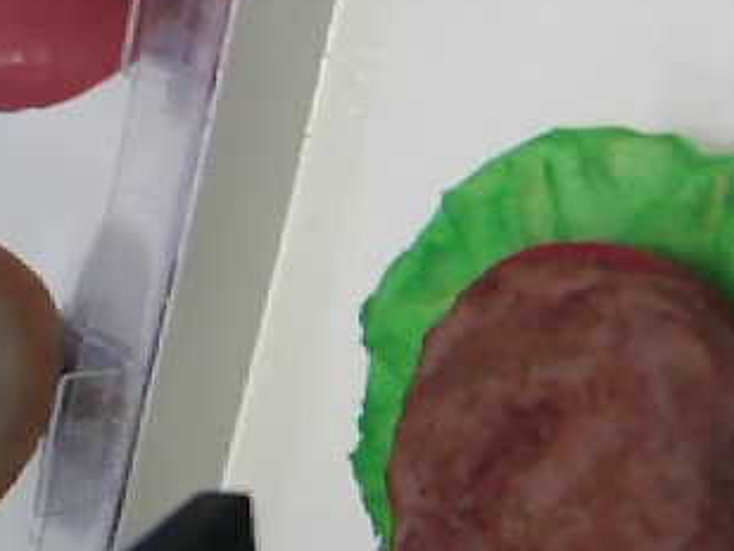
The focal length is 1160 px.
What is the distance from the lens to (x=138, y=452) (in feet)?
1.02

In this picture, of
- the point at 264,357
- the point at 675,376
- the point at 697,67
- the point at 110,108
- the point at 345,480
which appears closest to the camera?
the point at 675,376

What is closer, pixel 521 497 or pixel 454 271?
pixel 521 497

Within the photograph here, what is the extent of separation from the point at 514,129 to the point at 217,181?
3.11 inches

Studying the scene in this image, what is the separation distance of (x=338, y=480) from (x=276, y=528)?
0.089 feet

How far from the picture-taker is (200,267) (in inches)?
11.83

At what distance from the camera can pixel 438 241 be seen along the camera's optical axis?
0.791 ft

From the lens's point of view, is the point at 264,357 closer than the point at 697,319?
No

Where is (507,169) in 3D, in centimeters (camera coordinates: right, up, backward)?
(2.8, 2.1, -23.1)

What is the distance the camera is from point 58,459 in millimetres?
358

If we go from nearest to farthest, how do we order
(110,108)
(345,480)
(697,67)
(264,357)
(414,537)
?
(414,537) → (697,67) → (345,480) → (264,357) → (110,108)

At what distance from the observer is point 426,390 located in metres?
0.21

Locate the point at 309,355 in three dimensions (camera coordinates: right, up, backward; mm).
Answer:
(-15, -21, -303)

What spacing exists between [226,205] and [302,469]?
70 millimetres

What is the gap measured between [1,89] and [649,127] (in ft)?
0.52

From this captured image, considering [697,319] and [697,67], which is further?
[697,67]

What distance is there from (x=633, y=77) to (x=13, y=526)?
26.2 centimetres

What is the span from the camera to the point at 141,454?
1.020 ft

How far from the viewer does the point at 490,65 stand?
261 millimetres

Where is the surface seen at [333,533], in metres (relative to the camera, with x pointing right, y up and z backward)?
(-0.008, -0.066, -0.296)

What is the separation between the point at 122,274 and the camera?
0.35m

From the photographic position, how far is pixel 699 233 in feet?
0.67

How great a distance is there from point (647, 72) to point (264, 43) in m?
0.10
